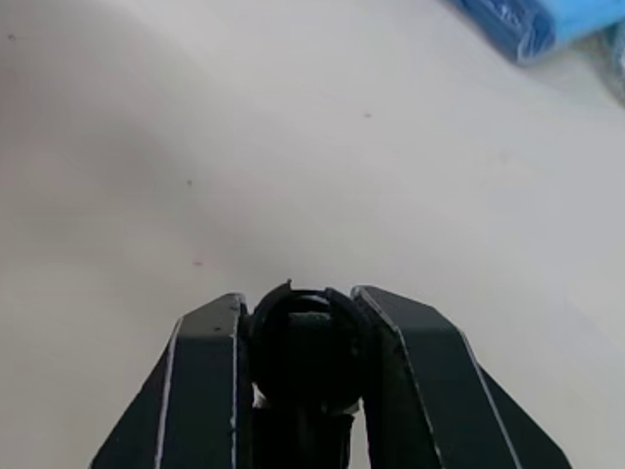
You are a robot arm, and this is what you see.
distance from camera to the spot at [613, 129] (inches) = 17.6
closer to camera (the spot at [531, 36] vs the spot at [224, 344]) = spot at [224, 344]
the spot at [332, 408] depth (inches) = 3.5
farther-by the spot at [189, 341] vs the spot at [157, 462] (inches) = 0.8
